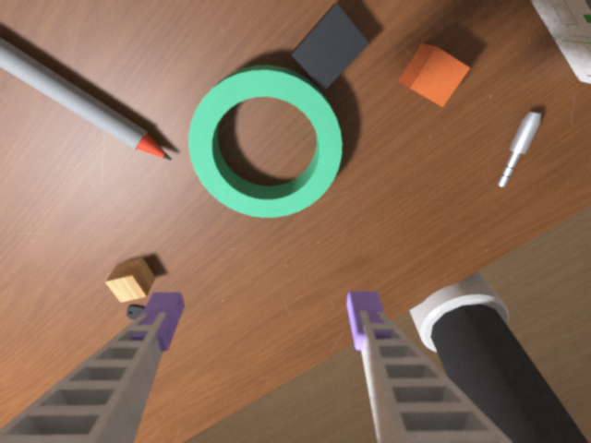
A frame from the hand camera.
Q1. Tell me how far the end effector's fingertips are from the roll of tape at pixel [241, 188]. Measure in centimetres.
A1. 14.8

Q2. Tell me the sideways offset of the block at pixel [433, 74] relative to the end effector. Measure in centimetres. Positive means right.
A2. 9.9

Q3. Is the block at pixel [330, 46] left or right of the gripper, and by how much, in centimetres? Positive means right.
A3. 3.4

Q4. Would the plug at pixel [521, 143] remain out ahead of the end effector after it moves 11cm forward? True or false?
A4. True.

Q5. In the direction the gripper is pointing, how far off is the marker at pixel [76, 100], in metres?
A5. 0.142

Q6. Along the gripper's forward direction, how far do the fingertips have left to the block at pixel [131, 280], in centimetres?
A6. 13.5

